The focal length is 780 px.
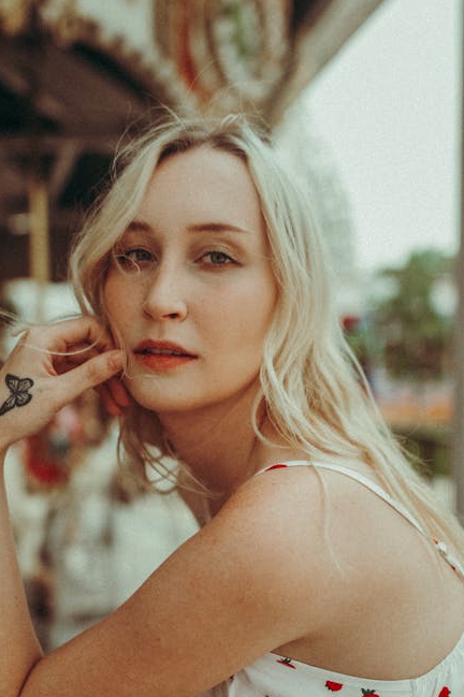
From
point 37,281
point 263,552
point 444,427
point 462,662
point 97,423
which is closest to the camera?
point 263,552

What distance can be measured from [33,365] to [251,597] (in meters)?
0.54

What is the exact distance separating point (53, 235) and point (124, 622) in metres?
10.4

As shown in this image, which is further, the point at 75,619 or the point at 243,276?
the point at 75,619

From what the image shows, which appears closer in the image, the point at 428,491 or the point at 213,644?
the point at 213,644

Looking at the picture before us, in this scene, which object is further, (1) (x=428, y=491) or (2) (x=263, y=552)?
(1) (x=428, y=491)

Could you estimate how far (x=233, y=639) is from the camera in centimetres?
87

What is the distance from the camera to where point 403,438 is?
149cm

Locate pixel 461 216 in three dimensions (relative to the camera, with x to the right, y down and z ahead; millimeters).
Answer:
(1148, -655, 3986)

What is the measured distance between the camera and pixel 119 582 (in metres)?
5.56

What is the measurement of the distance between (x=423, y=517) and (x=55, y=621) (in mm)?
4024

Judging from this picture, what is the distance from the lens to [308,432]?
3.51 ft

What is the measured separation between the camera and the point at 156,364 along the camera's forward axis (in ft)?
3.68

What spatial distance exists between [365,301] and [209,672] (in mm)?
28987

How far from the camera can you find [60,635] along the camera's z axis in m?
4.41

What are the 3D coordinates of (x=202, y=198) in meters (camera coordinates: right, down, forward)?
(-0.04, -0.21, 1.13)

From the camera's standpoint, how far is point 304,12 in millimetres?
8355

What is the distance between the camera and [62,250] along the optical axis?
1113 cm

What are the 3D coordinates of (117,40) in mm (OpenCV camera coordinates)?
(-544, -1454, 3834)

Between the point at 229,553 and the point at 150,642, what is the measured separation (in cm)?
14

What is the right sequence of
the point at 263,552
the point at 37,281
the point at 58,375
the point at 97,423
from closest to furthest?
the point at 263,552, the point at 58,375, the point at 37,281, the point at 97,423

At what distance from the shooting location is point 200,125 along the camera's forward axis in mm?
1258

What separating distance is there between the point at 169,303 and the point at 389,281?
29812 mm
